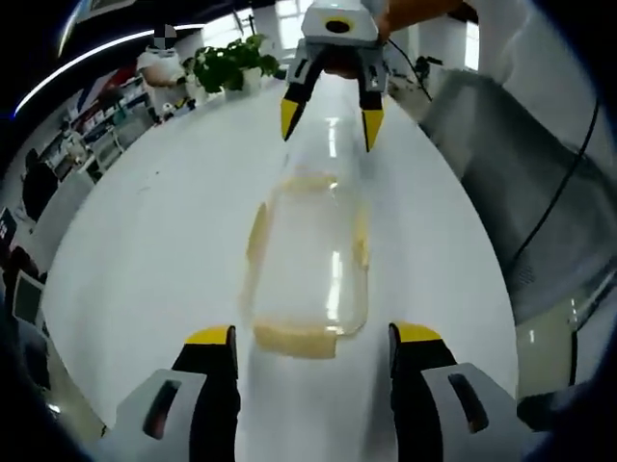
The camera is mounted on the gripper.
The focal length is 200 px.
The camera is separated from point (312, 249) by 8 in.
Of point (306, 149) and point (248, 215), the more remote from the camera is point (306, 149).
Between point (394, 117) and point (312, 249), the distance is 15 in.
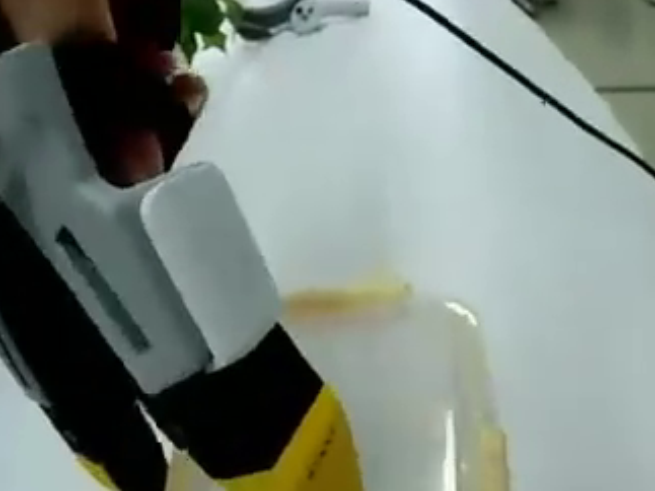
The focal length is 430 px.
The camera is separated from point (629, 390) by 6 in.
Of point (286, 453) and point (406, 390), the more remote from the camera is point (406, 390).
Between point (432, 431) and point (406, 390), the distance is 1 in.
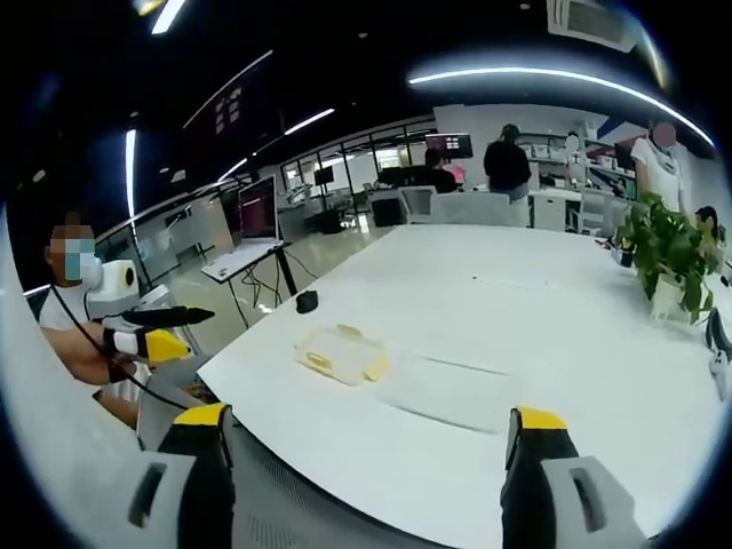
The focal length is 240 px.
The camera is separated from point (172, 240) by 155 in.
Of point (199, 413) and point (249, 160), the more remote from the camera is point (249, 160).
Between point (199, 413) and point (172, 240), the distance is 230 in.
